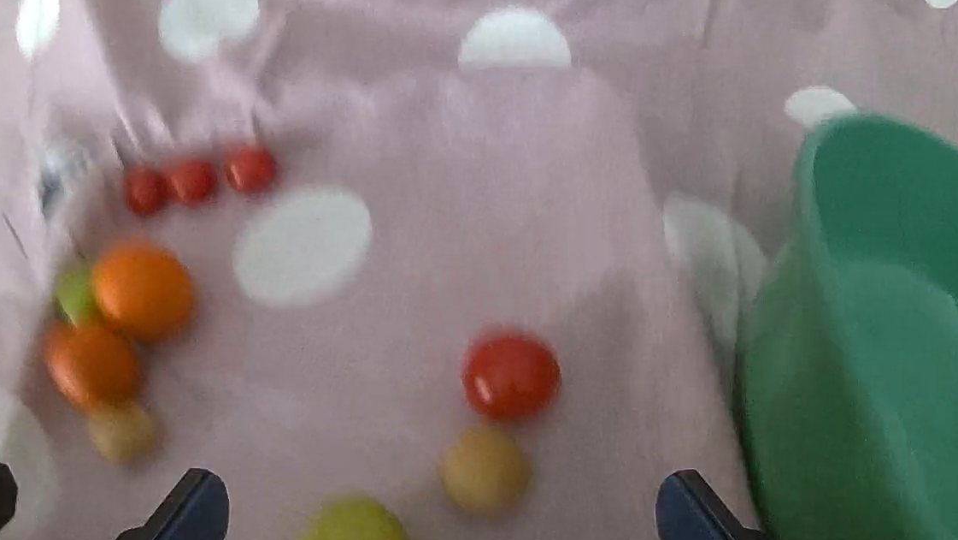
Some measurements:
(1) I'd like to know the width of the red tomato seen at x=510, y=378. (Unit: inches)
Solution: 1.2
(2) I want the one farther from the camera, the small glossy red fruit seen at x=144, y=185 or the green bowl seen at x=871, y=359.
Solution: small glossy red fruit
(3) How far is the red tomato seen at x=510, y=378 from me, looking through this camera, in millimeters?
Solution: 160
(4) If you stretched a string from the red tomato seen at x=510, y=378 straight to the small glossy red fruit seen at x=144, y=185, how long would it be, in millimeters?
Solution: 231
